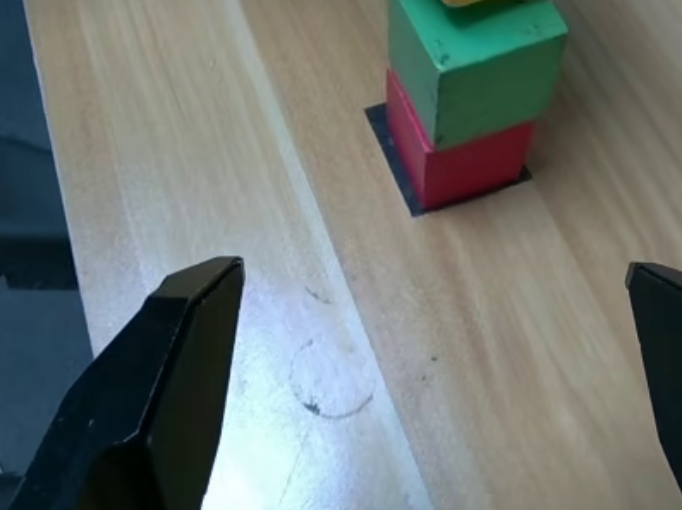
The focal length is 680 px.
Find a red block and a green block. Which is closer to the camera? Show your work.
Red block: at (485, 163), depth ≈ 23.9 cm
Green block: at (478, 66), depth ≈ 19.2 cm
Compare the depths: 19.2 < 23.9
Closer to the camera: green block
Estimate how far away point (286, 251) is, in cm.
24.8
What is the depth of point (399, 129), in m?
0.250
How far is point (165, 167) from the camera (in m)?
0.266
